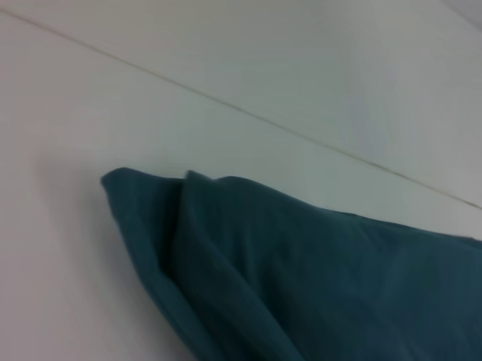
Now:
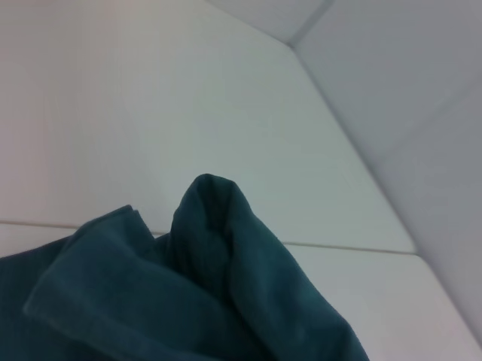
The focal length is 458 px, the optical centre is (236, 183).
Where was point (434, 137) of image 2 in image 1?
out of view
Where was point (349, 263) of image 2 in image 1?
out of view
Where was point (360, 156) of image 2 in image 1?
out of view
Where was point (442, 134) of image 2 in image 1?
out of view
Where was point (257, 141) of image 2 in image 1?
[478, 115]
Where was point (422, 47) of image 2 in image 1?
out of view
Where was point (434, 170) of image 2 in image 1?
out of view
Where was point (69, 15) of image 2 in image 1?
out of view
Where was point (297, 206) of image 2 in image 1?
out of view
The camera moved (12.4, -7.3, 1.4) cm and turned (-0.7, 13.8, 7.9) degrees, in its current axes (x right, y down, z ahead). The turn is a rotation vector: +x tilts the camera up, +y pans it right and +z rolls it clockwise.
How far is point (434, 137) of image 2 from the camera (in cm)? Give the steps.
Match in image 1: out of view, so can't triangulate
Depth ≈ 84.4 cm
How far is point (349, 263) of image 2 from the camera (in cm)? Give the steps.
Match in image 1: out of view, so can't triangulate
Depth ≈ 62.8 cm
